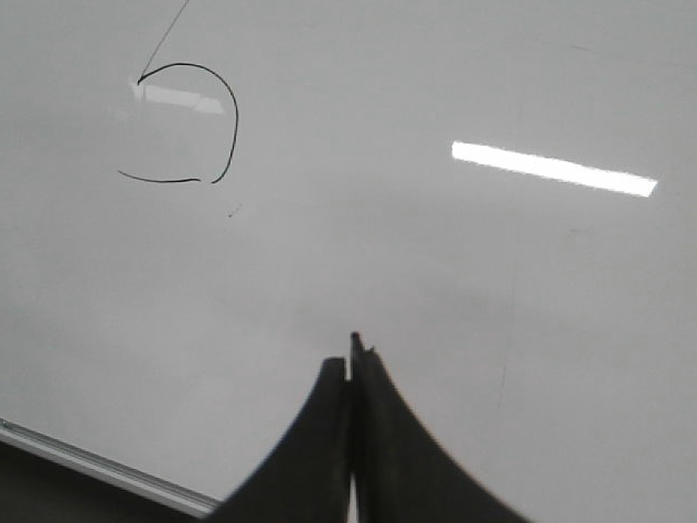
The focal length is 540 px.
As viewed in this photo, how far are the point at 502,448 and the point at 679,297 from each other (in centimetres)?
13.6

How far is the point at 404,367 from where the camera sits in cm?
35.4

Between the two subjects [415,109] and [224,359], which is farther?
[224,359]

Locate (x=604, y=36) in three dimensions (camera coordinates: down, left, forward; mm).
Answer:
(-124, -142, 302)

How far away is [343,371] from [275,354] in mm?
278

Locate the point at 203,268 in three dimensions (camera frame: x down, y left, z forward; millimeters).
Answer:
(5, 102, 381)

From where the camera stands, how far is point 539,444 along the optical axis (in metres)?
0.338

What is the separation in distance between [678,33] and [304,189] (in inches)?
8.98

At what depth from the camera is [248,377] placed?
0.382 metres

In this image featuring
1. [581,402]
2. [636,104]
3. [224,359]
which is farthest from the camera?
[224,359]

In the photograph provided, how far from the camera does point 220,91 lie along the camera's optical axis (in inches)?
14.28

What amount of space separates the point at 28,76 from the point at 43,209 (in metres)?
0.097

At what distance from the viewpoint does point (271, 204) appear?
363mm

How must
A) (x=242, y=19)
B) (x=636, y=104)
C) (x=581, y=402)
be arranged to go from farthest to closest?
1. (x=242, y=19)
2. (x=581, y=402)
3. (x=636, y=104)

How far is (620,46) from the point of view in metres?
0.301

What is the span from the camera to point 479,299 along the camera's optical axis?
0.336 metres

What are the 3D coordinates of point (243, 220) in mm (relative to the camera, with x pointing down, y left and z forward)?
(-28, 72, 369)

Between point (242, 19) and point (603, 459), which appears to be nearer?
point (603, 459)

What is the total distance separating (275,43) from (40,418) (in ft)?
1.116

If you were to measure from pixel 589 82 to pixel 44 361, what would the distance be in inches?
16.85

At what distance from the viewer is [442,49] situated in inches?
12.76

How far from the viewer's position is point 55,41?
1.275 feet

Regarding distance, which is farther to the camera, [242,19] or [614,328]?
[242,19]
